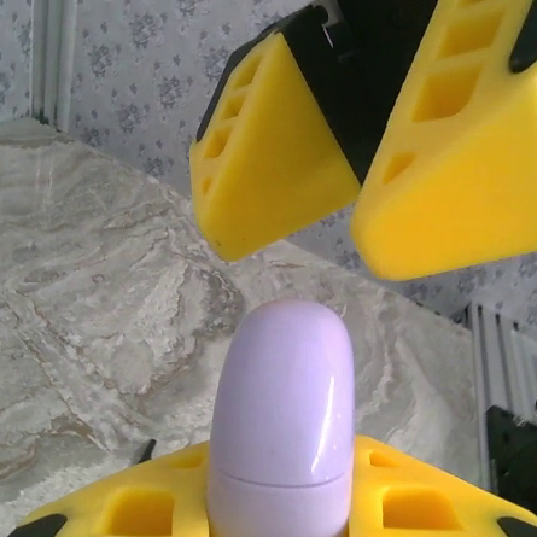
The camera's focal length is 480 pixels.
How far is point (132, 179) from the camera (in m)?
0.663
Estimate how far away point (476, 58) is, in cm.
7.7
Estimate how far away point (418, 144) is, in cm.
7.8
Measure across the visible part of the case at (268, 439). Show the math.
Actual span ≈ 2.0 cm
Edge pixels: (210, 439), (354, 439)
Apparent span = 354 - 210 = 144 px
